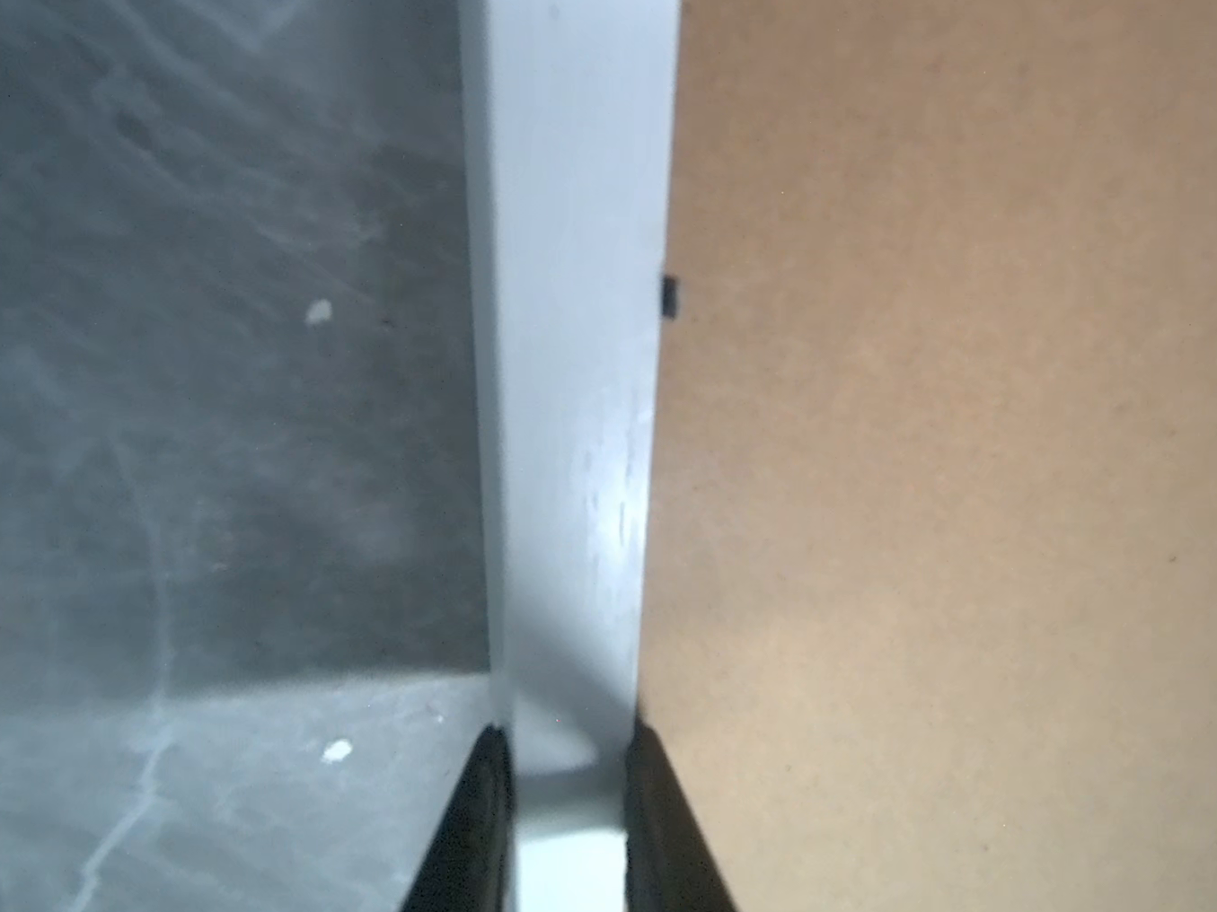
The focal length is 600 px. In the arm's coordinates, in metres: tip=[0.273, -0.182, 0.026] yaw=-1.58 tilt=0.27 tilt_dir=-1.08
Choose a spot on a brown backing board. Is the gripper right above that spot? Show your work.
Brown backing board: pixel (1057, 641)
Going straight down, the gripper lands at: (569, 767)
Error right in the picture ≈ 0.096 m
Error up in the picture ≈ 0.005 m
Picture right, in the arm's axes = (cos(yaw), sin(yaw)) = (cos(-1.58), sin(-1.58)) = (-0.009, -1.000)
Picture up, in the arm's axes = (-sin(yaw), cos(yaw)) = (1.000, -0.009)
Move = error right · picture right + error up · picture up = 0.096 · (-0.009, -1.000) + 0.005 · (1.000, -0.009) = (0.004, -0.096) m
Target = tip + move = (0.273, -0.182) + (0.004, -0.096) = (0.277, -0.278) m
Distance to move = √(0.004² + (-0.096)²) = 0.096 m
Lined up (within 0.02 m)? 0.096 ≥ 0.02, so no
